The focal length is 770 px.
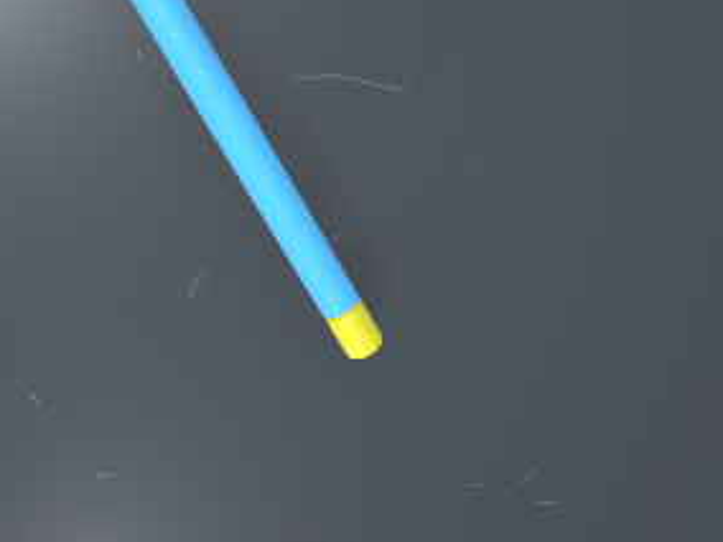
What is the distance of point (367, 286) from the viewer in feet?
0.681

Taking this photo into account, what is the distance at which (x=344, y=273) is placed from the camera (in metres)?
0.198

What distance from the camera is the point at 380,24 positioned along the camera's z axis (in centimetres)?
18.9

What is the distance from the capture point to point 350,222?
7.94 inches

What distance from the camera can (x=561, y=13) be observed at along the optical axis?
198 millimetres

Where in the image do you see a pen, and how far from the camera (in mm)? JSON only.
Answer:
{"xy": [227, 118], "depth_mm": 177}
